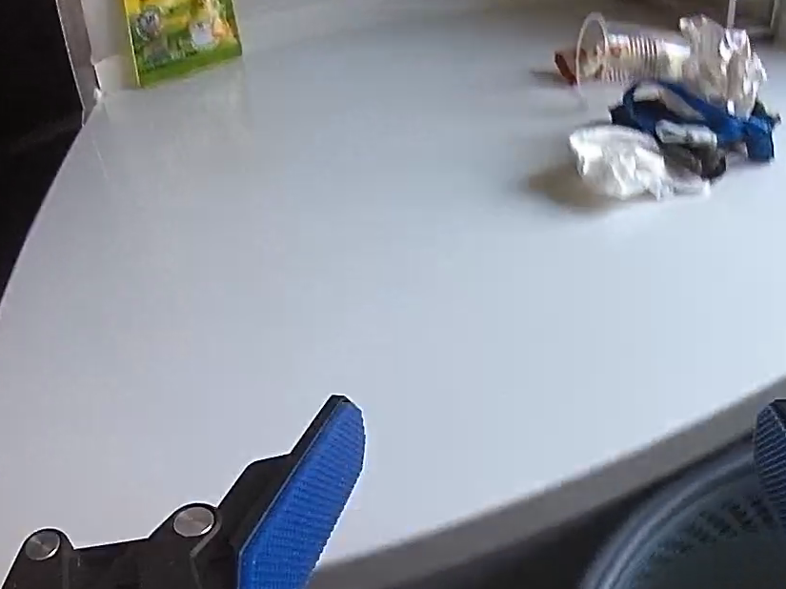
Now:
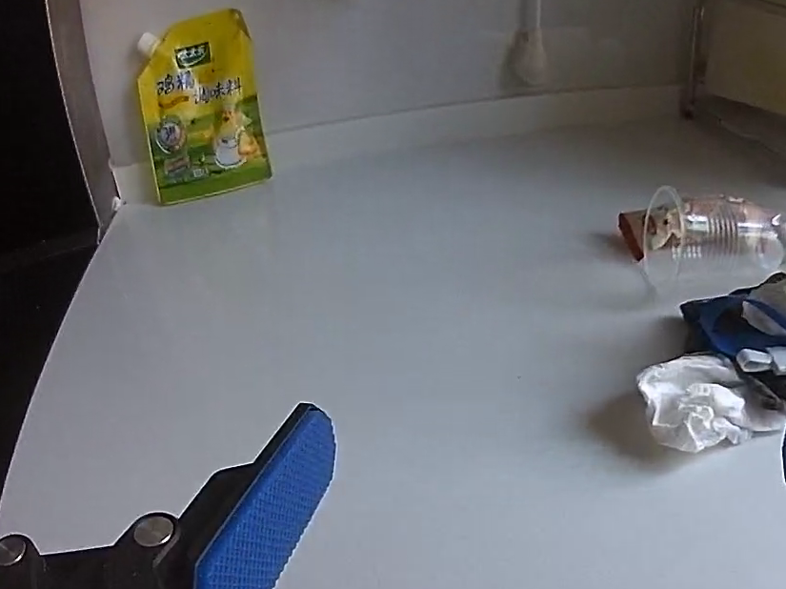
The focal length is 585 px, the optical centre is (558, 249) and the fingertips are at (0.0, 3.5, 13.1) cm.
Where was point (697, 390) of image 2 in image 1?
[621, 147]
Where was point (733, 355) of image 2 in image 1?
[652, 129]
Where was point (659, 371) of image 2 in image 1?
[588, 134]
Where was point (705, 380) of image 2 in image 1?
[628, 143]
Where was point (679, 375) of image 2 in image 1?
[606, 140]
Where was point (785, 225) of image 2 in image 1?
[691, 25]
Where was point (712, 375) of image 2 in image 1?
[634, 141]
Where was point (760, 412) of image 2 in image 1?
[679, 171]
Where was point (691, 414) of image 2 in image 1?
[616, 161]
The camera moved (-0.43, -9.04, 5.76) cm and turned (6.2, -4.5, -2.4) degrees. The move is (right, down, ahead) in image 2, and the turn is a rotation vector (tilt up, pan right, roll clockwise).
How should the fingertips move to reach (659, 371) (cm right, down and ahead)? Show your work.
Match in image 1: (588, 134)
Lens distortion: small
Without the rotation = (588, 134) rotated by (-6.2, 4.5, 2.4) degrees = (637, 200)
Parallax in y = 200 - 371 = -171 px
Pixels from centre = 200 - 249 = -49 px
Depth = (focal length * move down - pixels from centre * move ahead) / parallax = (585 * (-9.04) - (-49) * 5.76) / (-171) = (-5288.4 - (-282.24)) / (-171) = -5006.16 / (-171) = 29.3 cm
Right of the camera ~ 5.2 cm
Down from the camera ~ 6.3 cm
From the fingertips = (right, down, depth) - fingertips = (5.2, 6.3, 29.3) - (0.0, 3.5, 13.1) = (5.2, 2.8, 16.2) cm
Between the fingers? no
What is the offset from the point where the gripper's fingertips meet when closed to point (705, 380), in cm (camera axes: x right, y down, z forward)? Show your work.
Match in image 1: (628, 143)
Lens distortion: small
Without the rotation = (628, 143) rotated by (-6.2, 4.5, 2.4) degrees = (677, 210)
Parallax in y = 210 - 380 = -170 px
Pixels from centre = 210 - 249 = -39 px
Depth = (focal length * move down - pixels from centre * move ahead) / parallax = (585 * (-9.04) - (-39) * 5.76) / (-170) = (-5288.4 - (-224.64)) / (-170) = -5063.76 / (-170) = 29.8 cm
Right of the camera ~ 7.8 cm
Down from the camera ~ 7.0 cm
From the fingertips = (right, down, depth) - fingertips = (7.8, 7.0, 29.8) - (0.0, 3.5, 13.1) = (7.8, 3.5, 16.7) cm
Between the fingers? no
